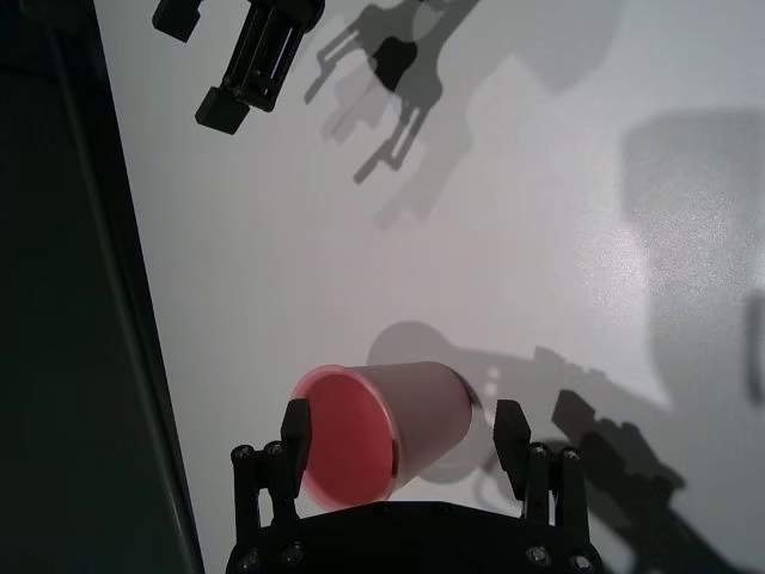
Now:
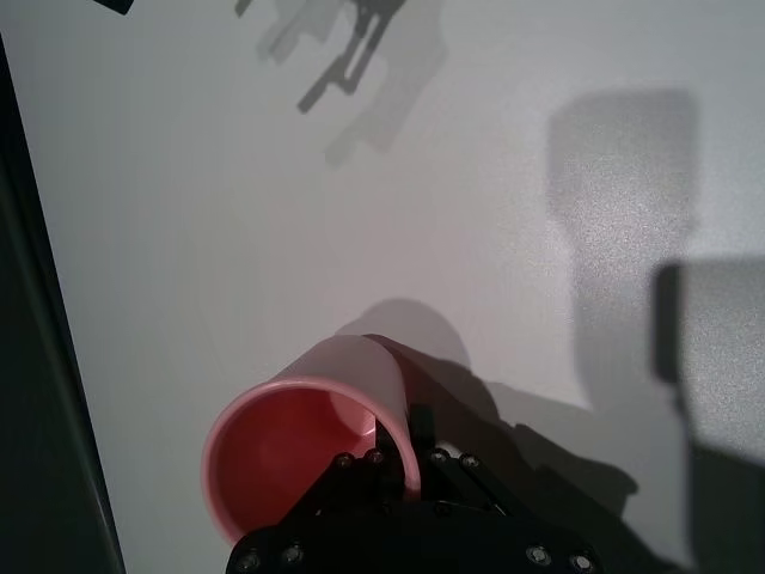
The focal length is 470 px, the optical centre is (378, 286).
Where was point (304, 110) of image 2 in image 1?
[358, 181]
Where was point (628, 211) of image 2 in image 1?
[618, 271]
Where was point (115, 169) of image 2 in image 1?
[204, 223]
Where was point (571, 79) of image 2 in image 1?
[571, 164]
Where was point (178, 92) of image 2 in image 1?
[257, 163]
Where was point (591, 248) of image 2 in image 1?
[589, 300]
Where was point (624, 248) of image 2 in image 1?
[616, 301]
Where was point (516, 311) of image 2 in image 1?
[530, 351]
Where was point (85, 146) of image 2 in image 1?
[180, 204]
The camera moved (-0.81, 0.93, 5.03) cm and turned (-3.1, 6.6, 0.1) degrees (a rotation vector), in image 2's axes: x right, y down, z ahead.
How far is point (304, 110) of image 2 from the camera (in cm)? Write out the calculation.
In image 1: (358, 181)
Lens distortion: small
Corrected for the turn = (358, 181) rotated by (3.1, -6.6, -0.1) degrees = (302, 153)
Disparity in y = 153 - 110 = 43 px
Pixels from centre = 153 - 286 = -133 px
Depth = (focal length * move down - pixels from centre * move ahead) / disparity = (470 * 0.93 - (-133) * 5.03) / 43 = (437.1 - (-668.99)) / 43 = 1106.09 / 43 = 25.7 cm
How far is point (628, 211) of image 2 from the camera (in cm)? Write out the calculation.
In image 1: (618, 271)
Lens distortion: small
Corrected for the turn = (618, 271) rotated by (3.1, -6.6, -0.1) degrees = (554, 246)
Disparity in x = 554 - 628 = -74 px
Pixels from centre = 554 - 378 = 176 px
Depth = (focal length * move right - pixels from centre * move ahead) / disparity = (470 * (-0.81) - 176 * 5.03) / (-74) = (-380.7 - 885.28) / (-74) = -1265.98 / (-74) = 17.1 cm
